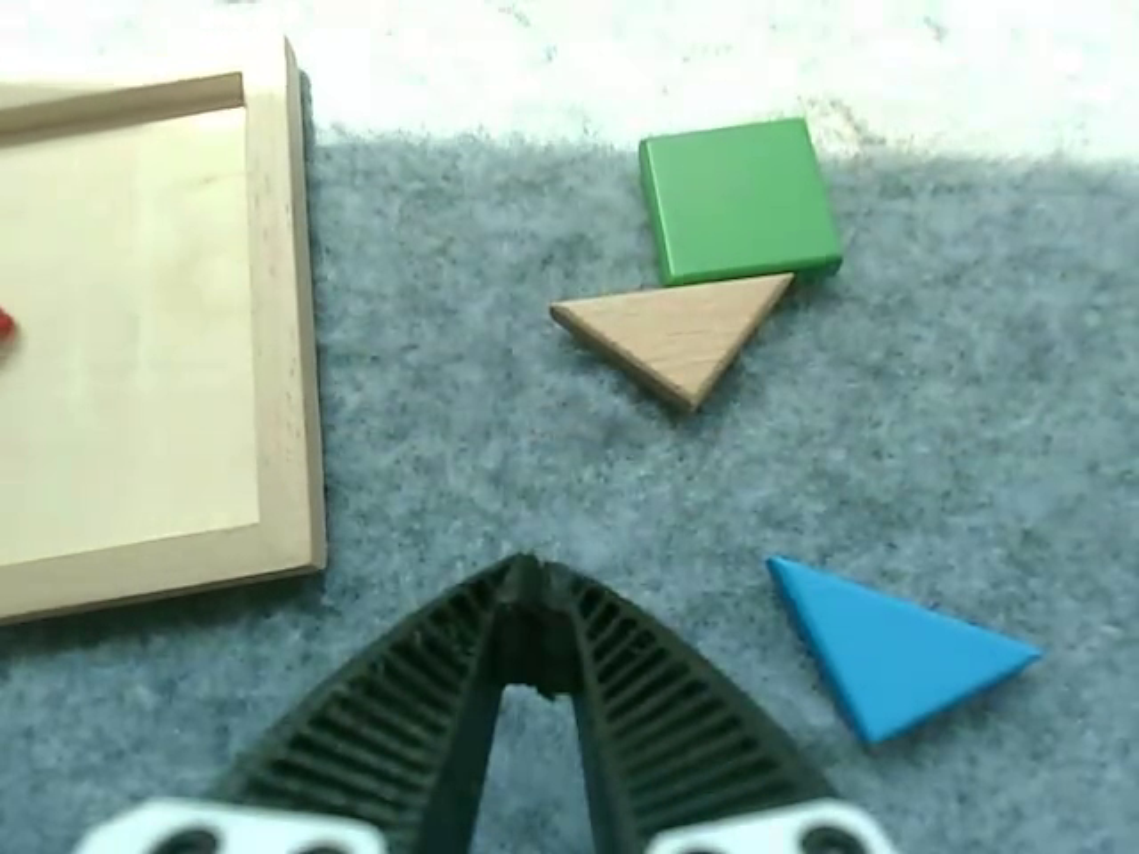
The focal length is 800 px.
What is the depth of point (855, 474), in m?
0.155
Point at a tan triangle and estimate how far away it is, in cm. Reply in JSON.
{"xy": [678, 337], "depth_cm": 15.4}
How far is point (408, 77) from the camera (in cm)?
18.5
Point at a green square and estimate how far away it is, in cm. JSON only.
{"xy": [737, 194], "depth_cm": 16.2}
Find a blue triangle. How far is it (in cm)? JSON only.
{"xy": [899, 662], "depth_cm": 13.8}
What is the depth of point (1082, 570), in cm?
14.8
